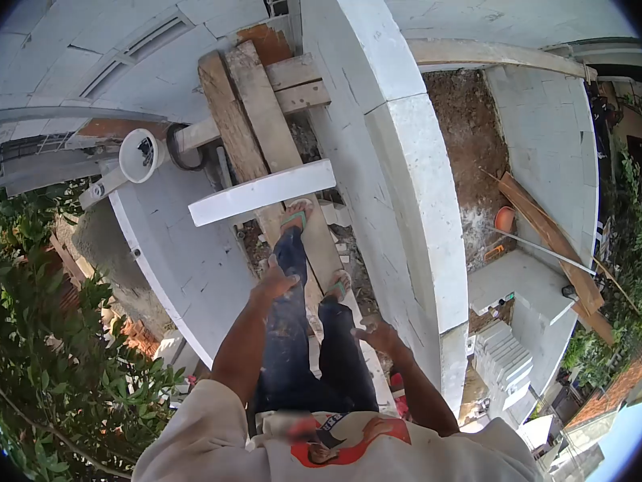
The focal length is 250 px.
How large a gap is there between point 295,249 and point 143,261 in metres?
1.140

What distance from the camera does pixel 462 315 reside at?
570mm

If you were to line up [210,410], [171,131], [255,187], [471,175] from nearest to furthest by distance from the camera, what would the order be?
[210,410] < [255,187] < [171,131] < [471,175]

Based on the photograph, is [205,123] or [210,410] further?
[205,123]

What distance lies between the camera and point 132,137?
881 mm

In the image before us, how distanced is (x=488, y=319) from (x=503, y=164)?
9.108 ft

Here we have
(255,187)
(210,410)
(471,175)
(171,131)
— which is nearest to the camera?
(210,410)

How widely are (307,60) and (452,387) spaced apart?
1.498 metres

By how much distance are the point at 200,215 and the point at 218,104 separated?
505 mm

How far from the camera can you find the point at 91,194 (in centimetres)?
103.6

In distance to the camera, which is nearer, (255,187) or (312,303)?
(255,187)

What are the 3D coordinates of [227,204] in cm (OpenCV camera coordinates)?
(-35.6, -13.7, 88.7)

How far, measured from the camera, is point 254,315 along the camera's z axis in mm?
456

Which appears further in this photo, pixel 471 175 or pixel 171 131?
pixel 471 175

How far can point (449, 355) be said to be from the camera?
2.068 ft

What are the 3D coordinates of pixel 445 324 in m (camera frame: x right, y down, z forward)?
(0.334, 0.222, 0.575)

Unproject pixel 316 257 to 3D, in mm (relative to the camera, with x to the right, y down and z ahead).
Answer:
(-21, 79, 1160)

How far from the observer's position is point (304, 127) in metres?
2.839

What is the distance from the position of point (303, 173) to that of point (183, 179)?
146.7 cm

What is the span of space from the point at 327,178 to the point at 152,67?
99.2 cm

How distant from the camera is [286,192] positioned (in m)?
0.884

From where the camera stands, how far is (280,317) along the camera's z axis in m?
0.627

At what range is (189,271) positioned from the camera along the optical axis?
1.780 metres
